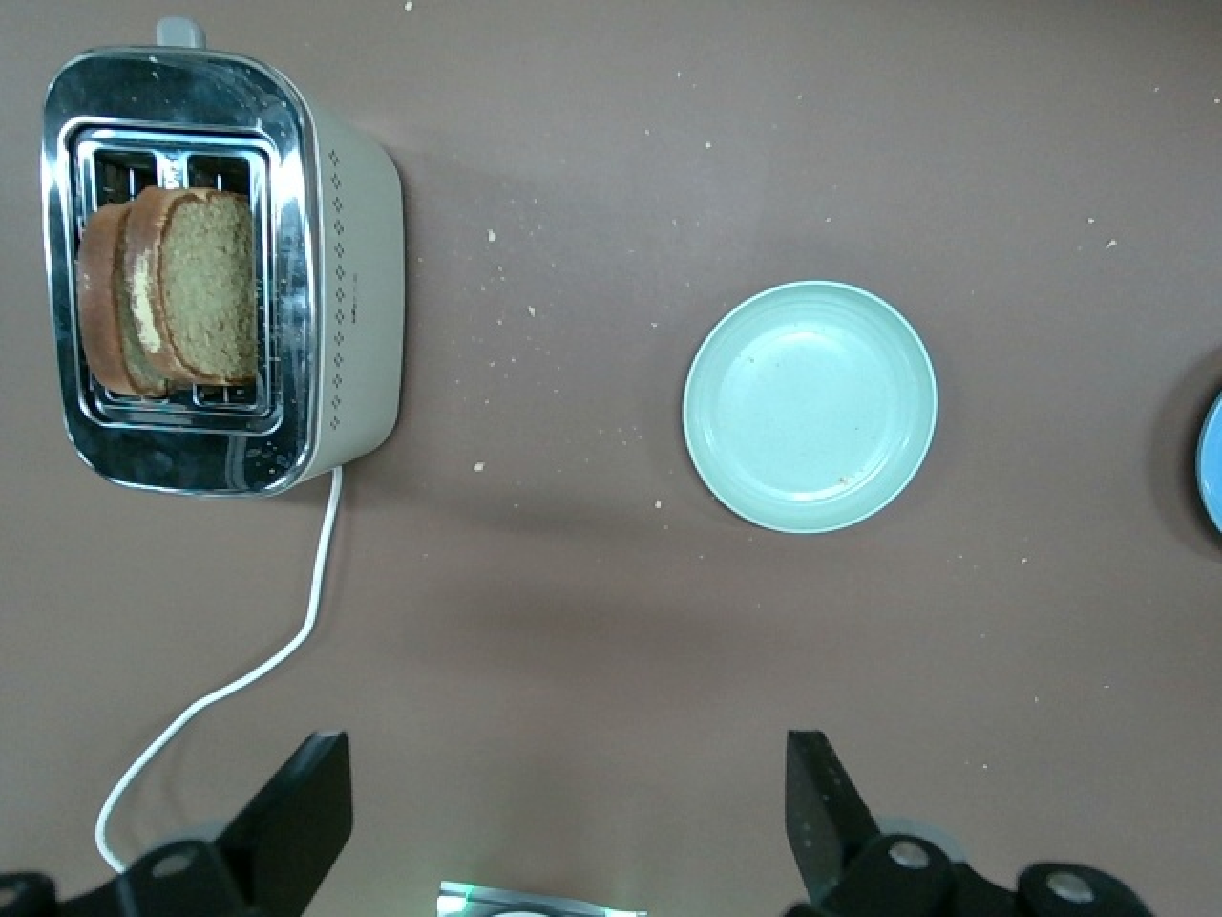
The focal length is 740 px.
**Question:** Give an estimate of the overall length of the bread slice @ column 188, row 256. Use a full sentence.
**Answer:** The maximum extent of the bread slice @ column 188, row 256 is roughly 4.0 inches.

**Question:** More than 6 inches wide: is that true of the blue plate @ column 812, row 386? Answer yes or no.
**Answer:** Yes.

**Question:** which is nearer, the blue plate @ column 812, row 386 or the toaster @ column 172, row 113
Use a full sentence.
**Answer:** Between the blue plate @ column 812, row 386 and the toaster @ column 172, row 113, the lens is nearest to the toaster.

